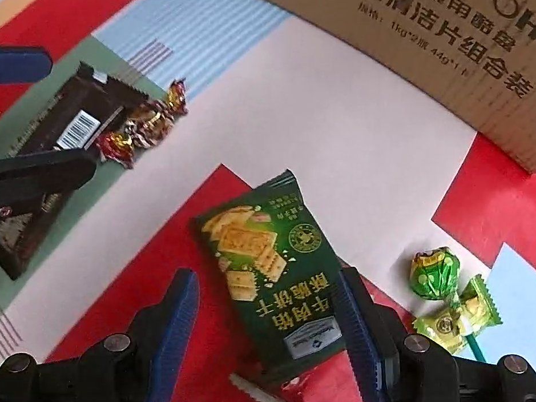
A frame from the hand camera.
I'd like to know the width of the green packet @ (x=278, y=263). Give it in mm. approximately 46 millimetres
